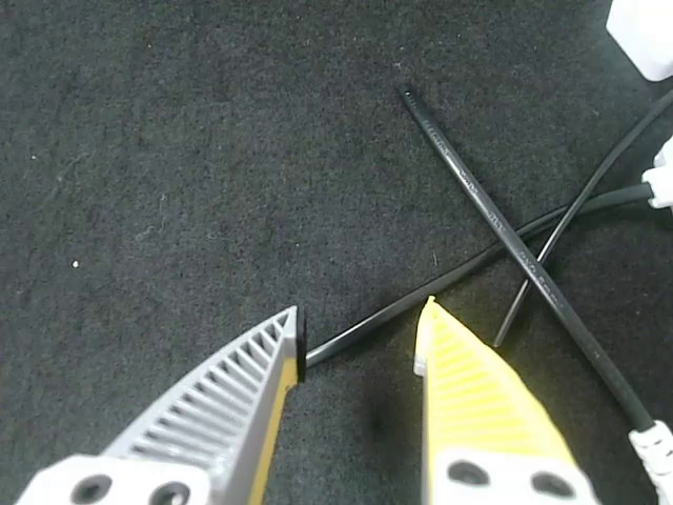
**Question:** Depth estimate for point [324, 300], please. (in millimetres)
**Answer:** 156 millimetres.

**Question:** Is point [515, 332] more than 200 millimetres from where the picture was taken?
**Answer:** No.

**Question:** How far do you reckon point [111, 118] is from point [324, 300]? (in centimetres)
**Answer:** 11.1 centimetres.

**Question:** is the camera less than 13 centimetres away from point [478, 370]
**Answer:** Yes.

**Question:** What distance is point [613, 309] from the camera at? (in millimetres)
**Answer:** 142 millimetres.

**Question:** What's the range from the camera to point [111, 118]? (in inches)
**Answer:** 7.4 inches.

